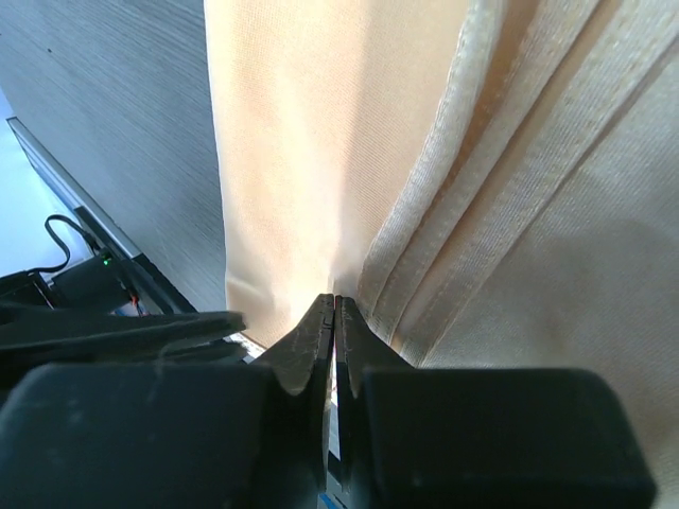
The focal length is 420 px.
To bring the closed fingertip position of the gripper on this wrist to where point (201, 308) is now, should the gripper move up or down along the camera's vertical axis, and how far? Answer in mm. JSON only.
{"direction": "down", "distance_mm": 24}

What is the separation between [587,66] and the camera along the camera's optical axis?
0.210 ft

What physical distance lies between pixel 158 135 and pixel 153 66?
0.041 meters

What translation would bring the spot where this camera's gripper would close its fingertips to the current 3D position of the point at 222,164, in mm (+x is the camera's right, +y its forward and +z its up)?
(-40, 0, 50)

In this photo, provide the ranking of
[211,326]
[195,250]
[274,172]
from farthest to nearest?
[195,250] > [211,326] > [274,172]

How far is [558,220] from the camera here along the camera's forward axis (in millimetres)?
79

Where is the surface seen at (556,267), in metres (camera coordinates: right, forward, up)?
(0.044, 0.084, -0.003)

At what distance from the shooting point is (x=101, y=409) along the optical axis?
1.29 inches

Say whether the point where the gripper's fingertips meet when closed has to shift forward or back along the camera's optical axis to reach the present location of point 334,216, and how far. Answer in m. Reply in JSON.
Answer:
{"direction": "back", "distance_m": 0.022}

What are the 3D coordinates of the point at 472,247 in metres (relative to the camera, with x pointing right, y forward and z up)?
(0.030, 0.095, 0.001)

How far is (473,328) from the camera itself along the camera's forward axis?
108mm

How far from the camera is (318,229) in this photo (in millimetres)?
136

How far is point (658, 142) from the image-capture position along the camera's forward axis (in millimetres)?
62

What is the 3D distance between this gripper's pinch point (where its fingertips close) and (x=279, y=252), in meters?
0.030

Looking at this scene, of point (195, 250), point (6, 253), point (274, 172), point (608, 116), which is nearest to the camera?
point (608, 116)

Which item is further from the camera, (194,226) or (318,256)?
(194,226)

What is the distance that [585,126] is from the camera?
68mm

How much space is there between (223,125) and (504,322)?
0.106 meters

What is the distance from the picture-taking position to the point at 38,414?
33 mm

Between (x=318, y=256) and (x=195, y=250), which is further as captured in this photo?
(x=195, y=250)

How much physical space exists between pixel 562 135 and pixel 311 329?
0.228 feet

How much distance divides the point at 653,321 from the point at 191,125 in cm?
17.0

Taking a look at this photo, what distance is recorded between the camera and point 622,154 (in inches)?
2.61

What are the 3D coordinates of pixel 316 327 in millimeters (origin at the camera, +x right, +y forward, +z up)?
(-6, 107, -19)

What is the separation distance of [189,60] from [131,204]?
198mm

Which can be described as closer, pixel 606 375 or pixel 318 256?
pixel 606 375

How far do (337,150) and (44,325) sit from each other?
0.118 meters
